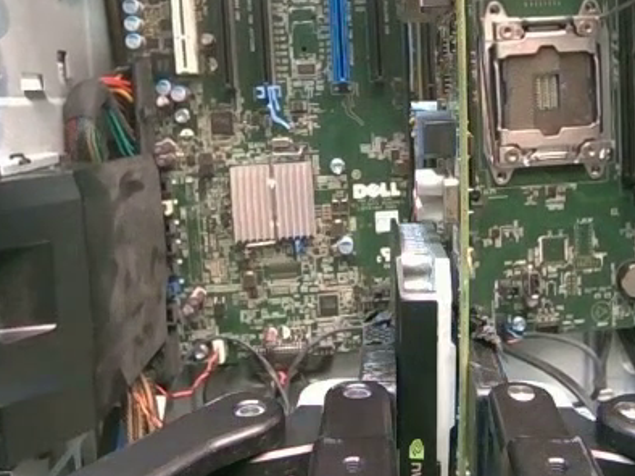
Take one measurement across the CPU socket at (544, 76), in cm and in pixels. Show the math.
Actual size ≈ 8.4 cm
Edges: (542, 17), (549, 166)
Apparent size = sqrt((549 - 542)^2 + (166 - 17)^2) = 149 px
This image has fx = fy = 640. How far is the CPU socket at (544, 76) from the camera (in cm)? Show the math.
Distance = focal length * actual size / apparent size = 640 * 8.4 / 149 = 36.1 cm
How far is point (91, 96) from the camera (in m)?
0.280
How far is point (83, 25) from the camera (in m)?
0.305
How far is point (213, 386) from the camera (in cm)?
35.5
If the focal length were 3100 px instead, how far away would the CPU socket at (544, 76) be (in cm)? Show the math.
Distance = focal length * actual size / apparent size = 3100 * 8.4 / 149 = 174.8 cm
